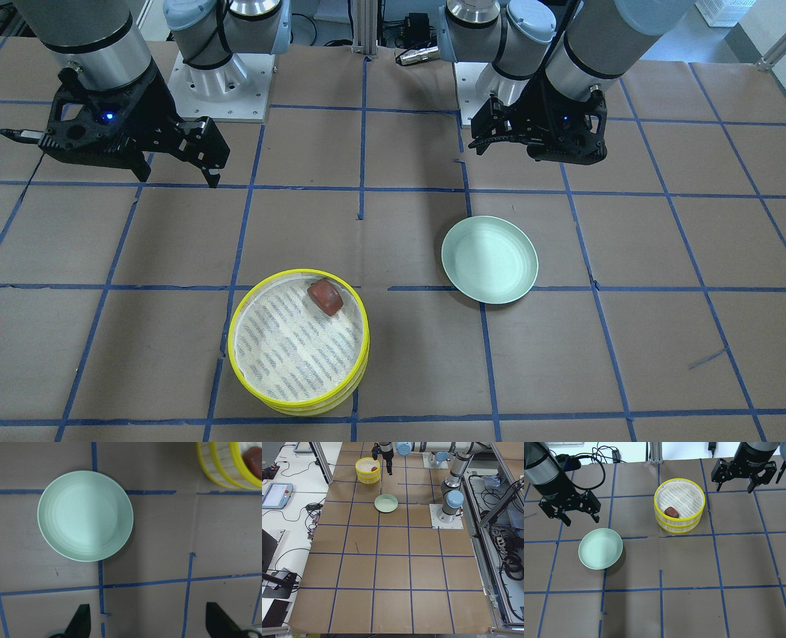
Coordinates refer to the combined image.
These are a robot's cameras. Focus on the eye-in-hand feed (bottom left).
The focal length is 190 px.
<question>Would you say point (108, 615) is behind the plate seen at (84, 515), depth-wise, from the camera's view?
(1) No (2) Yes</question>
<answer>(2)</answer>
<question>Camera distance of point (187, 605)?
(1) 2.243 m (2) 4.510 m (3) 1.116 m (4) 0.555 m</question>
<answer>(4)</answer>
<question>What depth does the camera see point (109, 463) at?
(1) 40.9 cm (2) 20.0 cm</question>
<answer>(1)</answer>
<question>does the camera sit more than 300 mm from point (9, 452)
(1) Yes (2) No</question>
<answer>(1)</answer>
